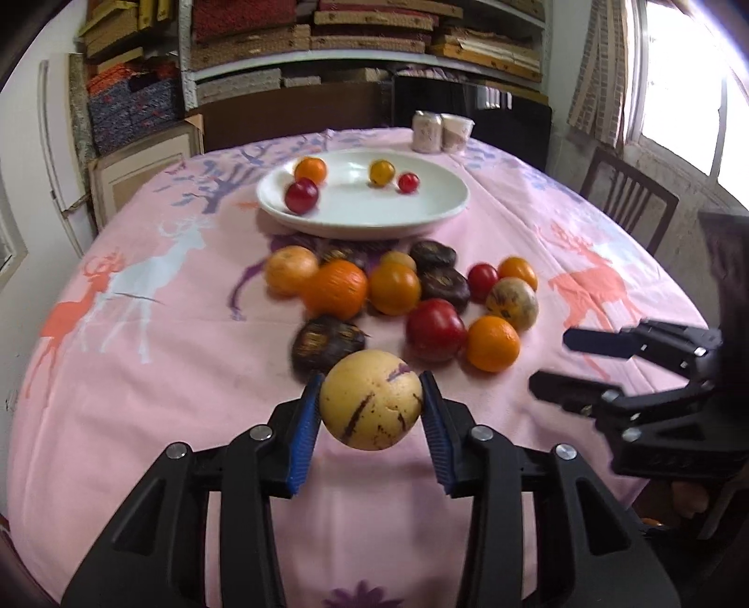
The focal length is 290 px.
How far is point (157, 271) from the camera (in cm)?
24.1
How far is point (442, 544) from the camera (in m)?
0.094
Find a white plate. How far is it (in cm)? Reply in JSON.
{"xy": [422, 220], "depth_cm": 24.4}
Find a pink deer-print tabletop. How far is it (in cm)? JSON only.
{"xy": [141, 398], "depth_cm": 14.3}
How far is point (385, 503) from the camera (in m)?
0.112
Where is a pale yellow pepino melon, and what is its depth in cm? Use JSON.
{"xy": [371, 400], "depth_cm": 9.2}
